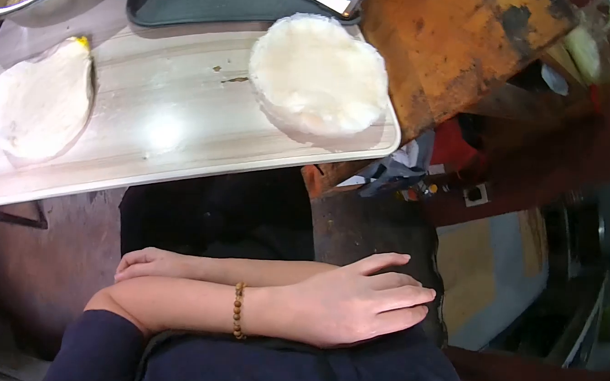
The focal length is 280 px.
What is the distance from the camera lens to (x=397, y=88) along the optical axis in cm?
45.5

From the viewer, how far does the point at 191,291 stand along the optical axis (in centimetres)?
25.7

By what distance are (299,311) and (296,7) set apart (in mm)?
495

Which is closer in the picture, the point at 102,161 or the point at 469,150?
the point at 102,161

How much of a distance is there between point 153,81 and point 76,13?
261 mm

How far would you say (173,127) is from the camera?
13.53 inches

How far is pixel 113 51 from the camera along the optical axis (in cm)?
33.4

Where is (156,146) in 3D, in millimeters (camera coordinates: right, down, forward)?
(-194, -59, 330)

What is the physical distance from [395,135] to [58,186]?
1.746 ft

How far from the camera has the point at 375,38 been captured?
1.566 ft

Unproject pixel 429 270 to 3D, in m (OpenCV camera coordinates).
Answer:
(0.646, 0.397, 1.283)

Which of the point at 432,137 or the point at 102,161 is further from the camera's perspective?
the point at 432,137

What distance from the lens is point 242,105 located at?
1.246 feet

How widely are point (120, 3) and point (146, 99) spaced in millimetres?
228

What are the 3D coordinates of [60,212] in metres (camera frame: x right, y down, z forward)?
(-0.976, 0.097, 0.808)

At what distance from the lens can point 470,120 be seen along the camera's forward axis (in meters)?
0.746

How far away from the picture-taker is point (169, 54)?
362mm

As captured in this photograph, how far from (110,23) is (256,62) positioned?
287 mm

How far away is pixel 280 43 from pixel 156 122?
8.51 inches

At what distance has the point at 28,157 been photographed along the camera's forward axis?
248 mm
